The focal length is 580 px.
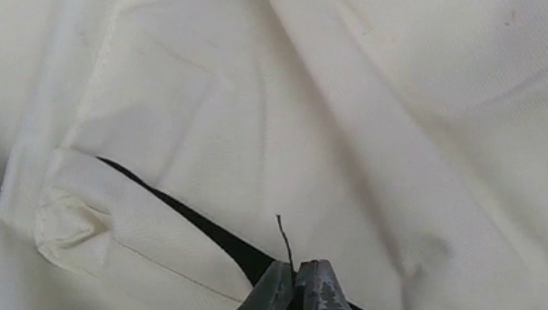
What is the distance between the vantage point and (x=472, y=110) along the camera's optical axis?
0.178 m

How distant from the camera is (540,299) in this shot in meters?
0.164

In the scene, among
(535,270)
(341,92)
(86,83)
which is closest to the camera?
(535,270)

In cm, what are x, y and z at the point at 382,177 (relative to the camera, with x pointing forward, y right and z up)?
(17.8, 3.5, -0.7)

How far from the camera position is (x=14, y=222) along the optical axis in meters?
0.194

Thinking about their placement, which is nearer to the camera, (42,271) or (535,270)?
(535,270)

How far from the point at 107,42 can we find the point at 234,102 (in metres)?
0.053

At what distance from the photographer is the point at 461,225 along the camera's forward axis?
16.9 cm

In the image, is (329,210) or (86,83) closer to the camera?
(329,210)

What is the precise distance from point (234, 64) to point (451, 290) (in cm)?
10.3

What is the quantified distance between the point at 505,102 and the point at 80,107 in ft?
0.468

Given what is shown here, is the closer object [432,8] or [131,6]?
[432,8]

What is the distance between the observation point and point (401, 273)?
0.172 meters

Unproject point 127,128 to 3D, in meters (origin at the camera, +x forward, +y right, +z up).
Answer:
(0.201, -0.049, 0.009)

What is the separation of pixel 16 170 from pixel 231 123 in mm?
72

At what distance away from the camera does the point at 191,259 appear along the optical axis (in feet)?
0.601

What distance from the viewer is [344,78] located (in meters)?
0.187

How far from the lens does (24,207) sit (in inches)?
7.69

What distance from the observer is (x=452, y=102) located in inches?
7.10

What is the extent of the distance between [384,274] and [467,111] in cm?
5.8

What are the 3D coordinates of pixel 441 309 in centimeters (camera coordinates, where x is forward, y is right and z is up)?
(16.6, 5.0, -4.6)

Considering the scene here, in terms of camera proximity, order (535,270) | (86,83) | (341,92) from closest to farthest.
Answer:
1. (535,270)
2. (341,92)
3. (86,83)
